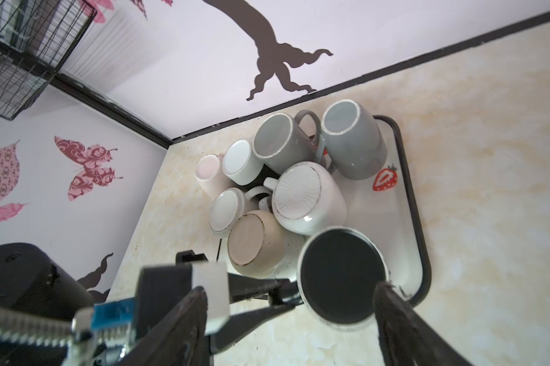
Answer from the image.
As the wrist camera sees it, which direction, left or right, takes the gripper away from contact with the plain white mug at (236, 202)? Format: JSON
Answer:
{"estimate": "right"}
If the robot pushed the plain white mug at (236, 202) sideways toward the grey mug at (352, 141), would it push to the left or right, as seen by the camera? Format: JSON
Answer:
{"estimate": "right"}
